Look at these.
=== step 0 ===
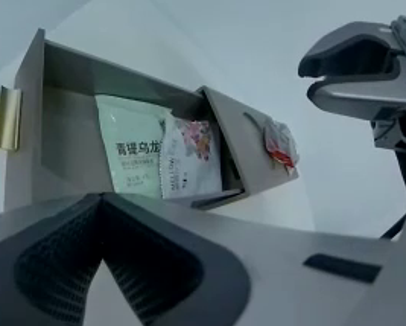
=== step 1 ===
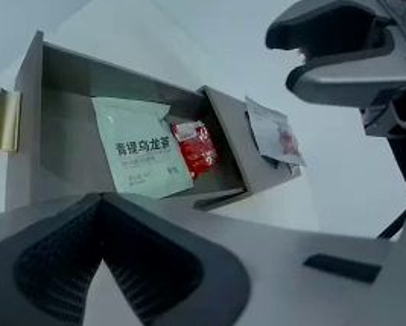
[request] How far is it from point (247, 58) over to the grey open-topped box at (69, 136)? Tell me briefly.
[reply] 552 mm or so.
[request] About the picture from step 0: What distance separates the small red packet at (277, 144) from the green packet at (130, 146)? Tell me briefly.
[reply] Best guess: 245 mm.
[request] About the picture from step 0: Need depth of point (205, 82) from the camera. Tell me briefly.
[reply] Roughly 473 mm.
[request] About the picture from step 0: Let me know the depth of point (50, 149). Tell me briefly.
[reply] Looks like 137 mm.
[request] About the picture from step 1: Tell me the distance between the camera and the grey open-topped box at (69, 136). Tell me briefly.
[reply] Maybe 154 mm.
